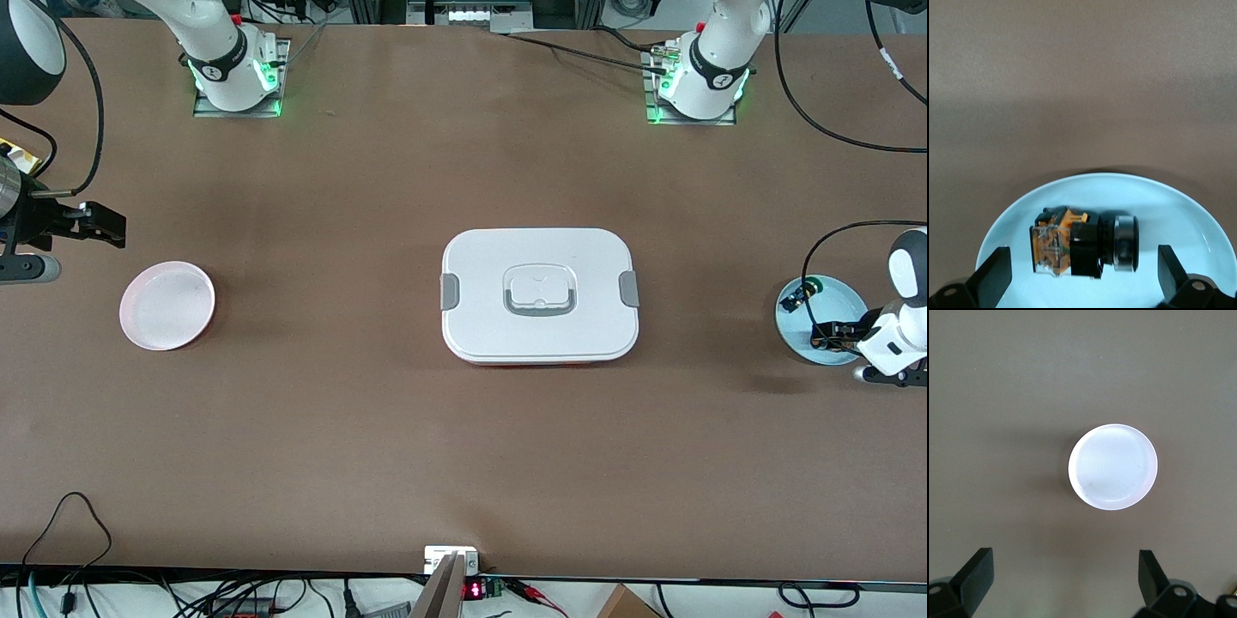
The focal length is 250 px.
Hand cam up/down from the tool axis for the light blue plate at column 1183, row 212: up
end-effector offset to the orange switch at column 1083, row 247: left: 0.000 m; up: 0.011 m; back: 0.017 m
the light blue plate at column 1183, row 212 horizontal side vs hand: right
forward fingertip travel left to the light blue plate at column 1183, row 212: 0.007 m
